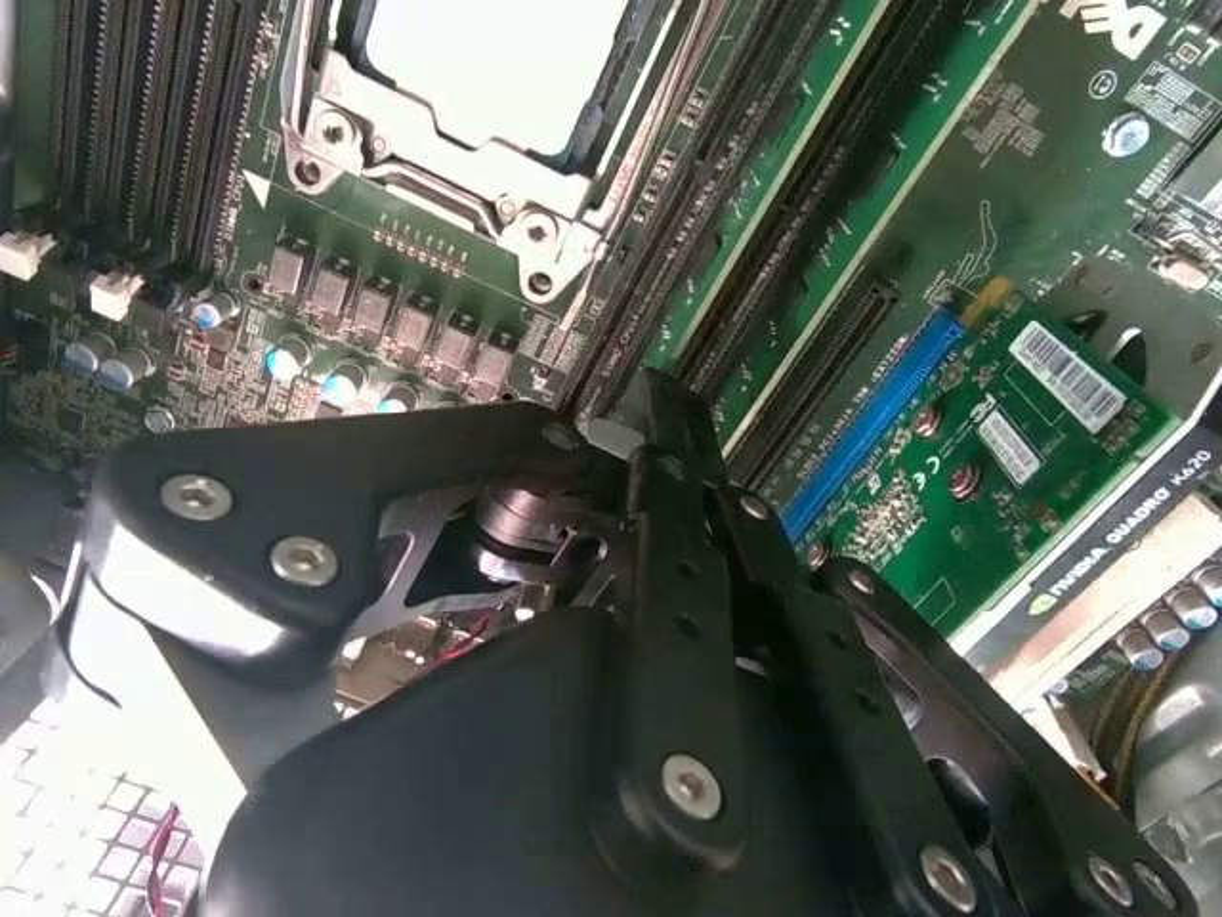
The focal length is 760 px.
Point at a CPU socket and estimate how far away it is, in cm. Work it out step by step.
Location: (510, 119)
Endpoints: (287, 152), (646, 152)
Size in the image = 646 - 287 = 359 px
Physical size ~ 7.8 cm
Depth = focal length * physical size / size in the image = 760 * 7.8 / 359 = 16.5 cm
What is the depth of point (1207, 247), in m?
0.161
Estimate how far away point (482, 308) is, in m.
0.180
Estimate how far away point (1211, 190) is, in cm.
15.1
